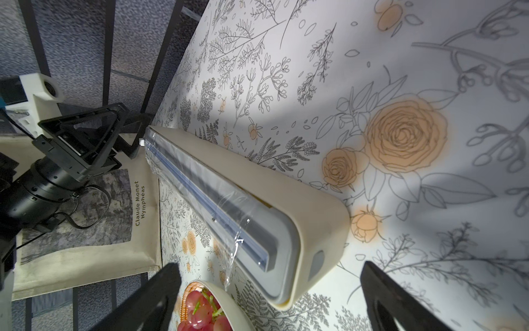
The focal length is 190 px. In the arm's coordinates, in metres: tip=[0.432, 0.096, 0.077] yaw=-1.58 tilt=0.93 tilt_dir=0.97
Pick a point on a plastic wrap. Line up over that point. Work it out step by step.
Plastic wrap: at (229, 217)
Going straight down, the gripper lands at: (272, 270)
Offset right in the image ≈ -0.042 m
Offset up in the image ≈ 0.018 m
Image right, in the arm's axes = (cos(yaw), sin(yaw)) = (cos(-1.58), sin(-1.58)) = (-0.009, -1.000)
Image up, in the arm's axes = (-sin(yaw), cos(yaw)) = (1.000, -0.009)
Move = offset right × image right + offset up × image up = -0.042 × (-0.009, -1.000) + 0.018 × (1.000, -0.009) = (0.018, 0.042) m
New position = tip + move = (0.432, 0.096) + (0.018, 0.042) = (0.450, 0.138) m
Distance to move = √(0.018² + 0.042²) = 0.046 m
Lined up to begin with (within 0.02 m)? 0.046 ≥ 0.02, so no
